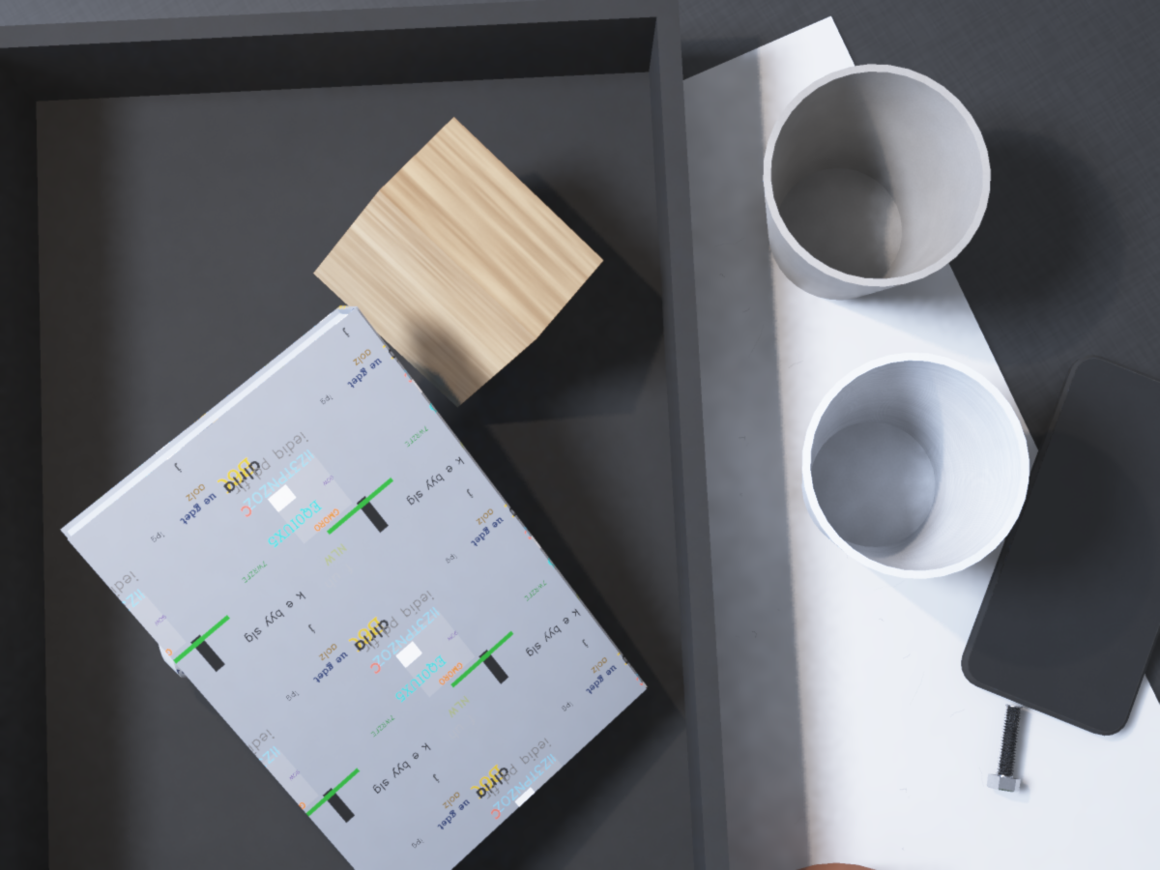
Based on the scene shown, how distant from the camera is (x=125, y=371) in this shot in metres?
0.763

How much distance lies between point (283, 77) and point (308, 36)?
0.182 feet

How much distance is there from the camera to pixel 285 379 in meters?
0.642

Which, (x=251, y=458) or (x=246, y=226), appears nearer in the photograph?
(x=251, y=458)

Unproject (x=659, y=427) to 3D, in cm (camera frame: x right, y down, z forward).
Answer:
(3.6, -0.3, 76.2)

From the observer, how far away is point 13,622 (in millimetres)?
708

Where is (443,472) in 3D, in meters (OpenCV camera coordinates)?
(-0.054, 0.015, 0.669)

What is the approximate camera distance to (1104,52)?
78.6cm

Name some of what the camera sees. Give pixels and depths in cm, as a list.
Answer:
- bolt (1007, 754): 74.2 cm
- phone (1080, 559): 75.1 cm

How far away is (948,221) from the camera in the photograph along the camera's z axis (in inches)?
27.85

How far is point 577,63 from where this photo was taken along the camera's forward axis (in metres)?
0.762

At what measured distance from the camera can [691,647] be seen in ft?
2.255

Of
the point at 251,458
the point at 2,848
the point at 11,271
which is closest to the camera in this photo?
the point at 251,458

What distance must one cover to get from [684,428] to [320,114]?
0.233 m

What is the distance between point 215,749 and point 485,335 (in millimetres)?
223

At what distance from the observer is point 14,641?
27.88 inches

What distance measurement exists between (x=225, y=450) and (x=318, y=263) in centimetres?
15.8

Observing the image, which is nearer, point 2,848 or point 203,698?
point 2,848
